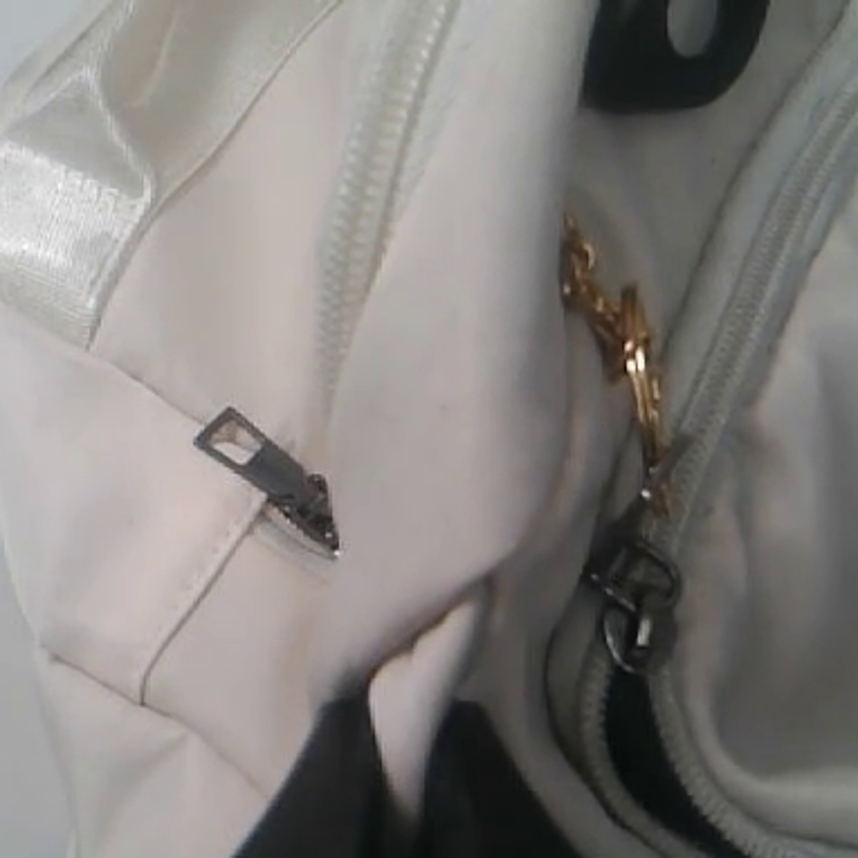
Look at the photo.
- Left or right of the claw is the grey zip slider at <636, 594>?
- right
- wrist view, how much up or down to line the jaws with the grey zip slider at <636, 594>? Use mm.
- 8 mm up
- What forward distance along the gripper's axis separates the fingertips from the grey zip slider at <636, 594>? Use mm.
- 30 mm
